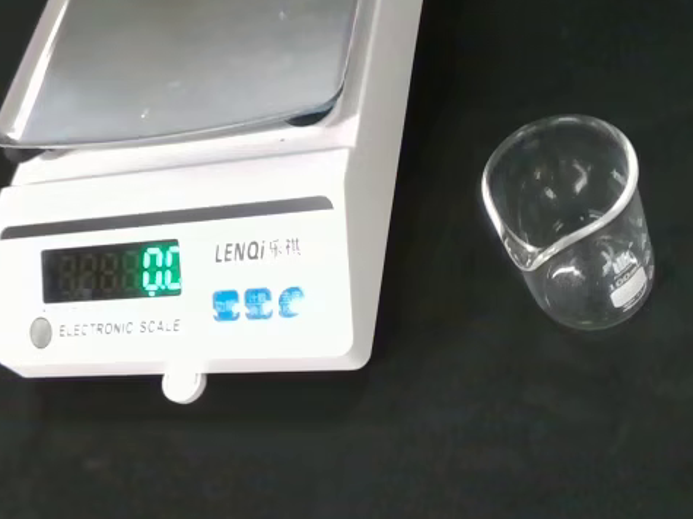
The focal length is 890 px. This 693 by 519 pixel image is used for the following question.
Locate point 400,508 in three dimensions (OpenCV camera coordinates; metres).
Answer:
(0.021, 0.097, 0.348)

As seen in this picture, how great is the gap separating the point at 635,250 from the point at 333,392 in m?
0.142

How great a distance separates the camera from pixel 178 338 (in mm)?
396

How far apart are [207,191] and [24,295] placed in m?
0.106

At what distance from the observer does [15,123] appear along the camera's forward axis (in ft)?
1.412

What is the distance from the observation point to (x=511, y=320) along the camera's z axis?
368 millimetres

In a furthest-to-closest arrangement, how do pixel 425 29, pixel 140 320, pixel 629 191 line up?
pixel 425 29
pixel 140 320
pixel 629 191

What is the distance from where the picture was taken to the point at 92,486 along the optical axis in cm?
41.0

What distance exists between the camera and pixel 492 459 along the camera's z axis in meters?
0.343

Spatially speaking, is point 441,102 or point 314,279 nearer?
point 314,279

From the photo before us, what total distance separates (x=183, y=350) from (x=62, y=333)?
0.064 m

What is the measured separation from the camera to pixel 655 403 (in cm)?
32.9

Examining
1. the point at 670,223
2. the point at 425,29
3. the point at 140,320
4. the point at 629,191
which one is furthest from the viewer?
the point at 425,29

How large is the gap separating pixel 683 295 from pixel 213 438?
0.207 metres

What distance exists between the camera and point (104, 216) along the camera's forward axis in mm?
414

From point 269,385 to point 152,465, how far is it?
0.063 meters

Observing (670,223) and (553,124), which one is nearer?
(553,124)

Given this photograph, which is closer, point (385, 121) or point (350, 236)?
point (350, 236)

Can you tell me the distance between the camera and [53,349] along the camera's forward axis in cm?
41.9

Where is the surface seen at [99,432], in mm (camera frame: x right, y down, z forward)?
(-114, 80, 423)

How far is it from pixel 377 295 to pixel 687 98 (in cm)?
16.1

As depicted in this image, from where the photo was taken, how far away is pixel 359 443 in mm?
368

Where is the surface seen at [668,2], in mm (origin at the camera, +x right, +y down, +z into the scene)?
(152, -121, 416)
